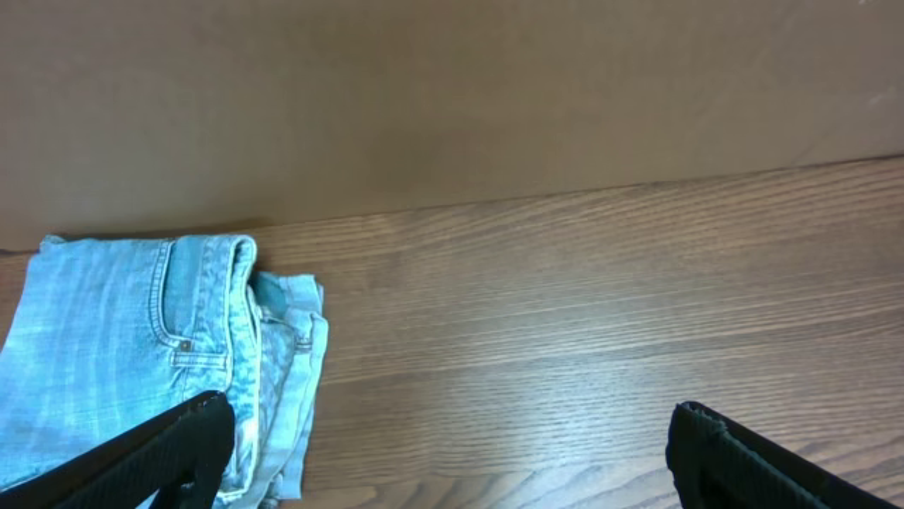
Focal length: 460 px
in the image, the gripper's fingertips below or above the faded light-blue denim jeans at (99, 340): below
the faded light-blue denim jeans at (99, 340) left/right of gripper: left
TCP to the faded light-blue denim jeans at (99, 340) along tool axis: 0.248 m
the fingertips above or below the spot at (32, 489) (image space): above
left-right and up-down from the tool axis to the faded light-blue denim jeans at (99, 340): 0.305 m left and 0.165 m down
